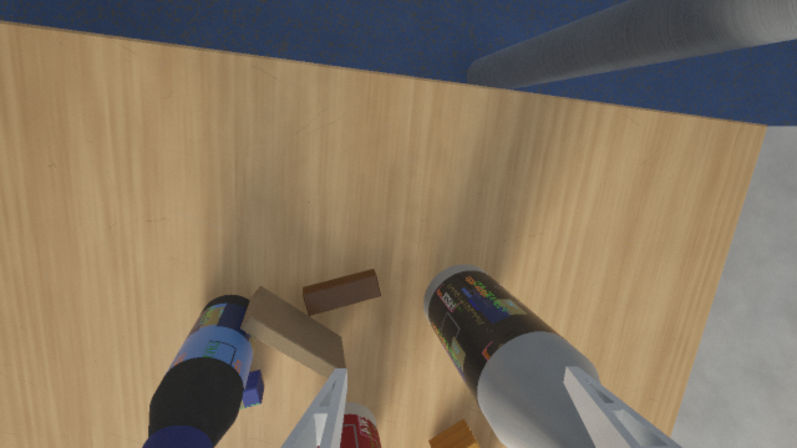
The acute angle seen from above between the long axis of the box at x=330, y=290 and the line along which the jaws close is 11°.
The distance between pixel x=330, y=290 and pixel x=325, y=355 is 4.7 cm.
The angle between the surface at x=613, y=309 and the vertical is 90°.
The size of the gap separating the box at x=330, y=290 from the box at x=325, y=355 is 0.5 cm.
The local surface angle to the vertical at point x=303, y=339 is 1°.
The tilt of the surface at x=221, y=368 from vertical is 0°.
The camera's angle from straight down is 19°.
